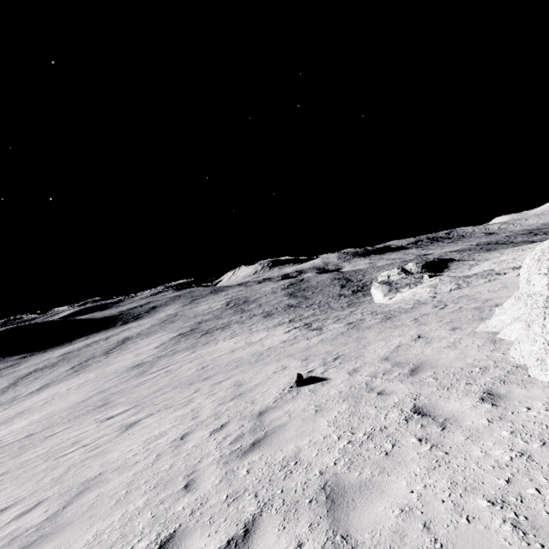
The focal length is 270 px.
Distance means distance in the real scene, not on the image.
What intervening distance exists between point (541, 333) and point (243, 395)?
26.5ft

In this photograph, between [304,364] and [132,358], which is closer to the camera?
[304,364]

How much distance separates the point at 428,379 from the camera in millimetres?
5840

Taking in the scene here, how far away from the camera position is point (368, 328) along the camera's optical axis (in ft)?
52.5

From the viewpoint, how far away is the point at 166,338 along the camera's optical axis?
5656 centimetres

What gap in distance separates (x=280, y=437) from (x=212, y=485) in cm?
151

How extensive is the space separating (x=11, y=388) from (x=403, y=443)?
238 feet

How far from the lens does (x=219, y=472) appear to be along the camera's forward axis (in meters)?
4.84

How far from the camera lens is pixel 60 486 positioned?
21.5ft

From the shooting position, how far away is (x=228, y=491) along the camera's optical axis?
416 centimetres

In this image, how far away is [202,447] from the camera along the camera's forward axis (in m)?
6.23

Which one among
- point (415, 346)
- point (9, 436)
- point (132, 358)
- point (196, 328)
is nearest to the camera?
point (415, 346)

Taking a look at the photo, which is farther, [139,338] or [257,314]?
[139,338]

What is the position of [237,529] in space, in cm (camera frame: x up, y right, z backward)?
(-306, -45, -329)

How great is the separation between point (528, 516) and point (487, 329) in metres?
7.02

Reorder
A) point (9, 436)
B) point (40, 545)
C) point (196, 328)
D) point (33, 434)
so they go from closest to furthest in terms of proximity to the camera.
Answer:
1. point (40, 545)
2. point (33, 434)
3. point (9, 436)
4. point (196, 328)

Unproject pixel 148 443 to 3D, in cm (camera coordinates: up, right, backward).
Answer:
(-468, -347, -759)

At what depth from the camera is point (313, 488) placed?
3582 millimetres

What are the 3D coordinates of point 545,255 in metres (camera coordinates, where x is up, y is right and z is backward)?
(0.32, 4.51, -4.58)

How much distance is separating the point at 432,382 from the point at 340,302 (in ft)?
159

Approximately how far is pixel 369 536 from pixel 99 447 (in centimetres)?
934

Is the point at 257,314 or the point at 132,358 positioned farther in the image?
the point at 257,314

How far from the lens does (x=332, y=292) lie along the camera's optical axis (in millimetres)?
66875
